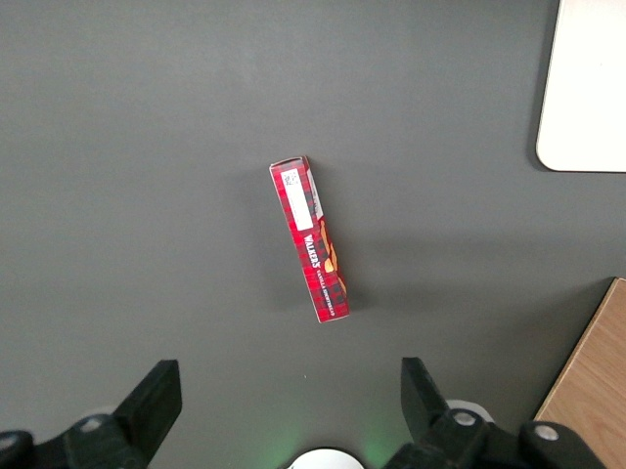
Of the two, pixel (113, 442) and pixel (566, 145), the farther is pixel (566, 145).
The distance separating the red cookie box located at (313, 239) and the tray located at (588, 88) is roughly 41.5 cm.
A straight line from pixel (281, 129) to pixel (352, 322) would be 31.4 cm long.
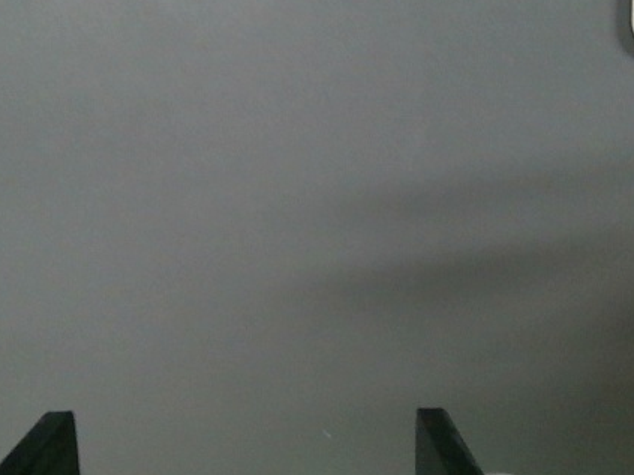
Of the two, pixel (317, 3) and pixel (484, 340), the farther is pixel (484, 340).
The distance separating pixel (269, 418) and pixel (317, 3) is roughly 42.5 cm.
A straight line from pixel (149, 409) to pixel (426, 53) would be 46.5 cm long.
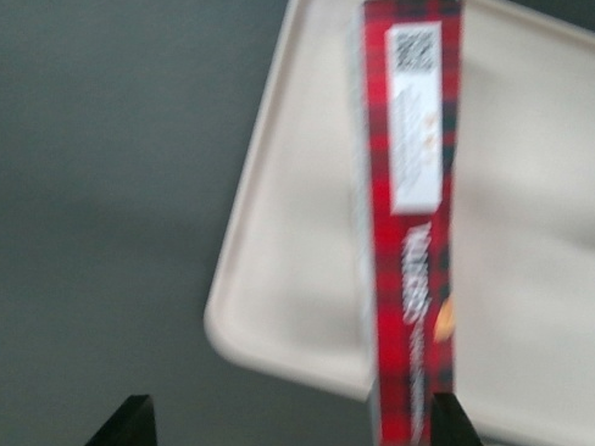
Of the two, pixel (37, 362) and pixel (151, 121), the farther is pixel (37, 362).
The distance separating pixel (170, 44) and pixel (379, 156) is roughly 16.3 cm.
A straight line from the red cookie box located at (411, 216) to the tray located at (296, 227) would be 11.1 cm long.
